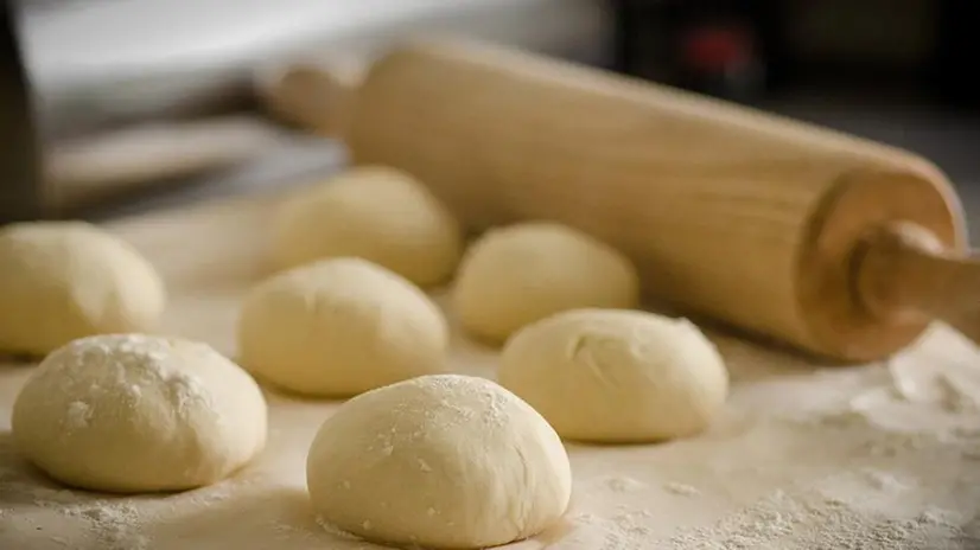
how wide the wooden rolling pin at [670, 189] is? A rough figure will do. Use a full sentence.
To grasp the wooden rolling pin at [670, 189], the gripper must open about 8 cm.
Measure the dough ball at [139, 415] for me, longest side. A rough figure will do. Use a full sentence.
The longest side of the dough ball at [139, 415] is approximately 8 cm.
Of the two, the wooden rolling pin at [670, 189] and the dough ball at [139, 415], which is closest to the camera? Use a full sentence.
The wooden rolling pin at [670, 189] and the dough ball at [139, 415] differ in depth, and the closer of them is the dough ball.
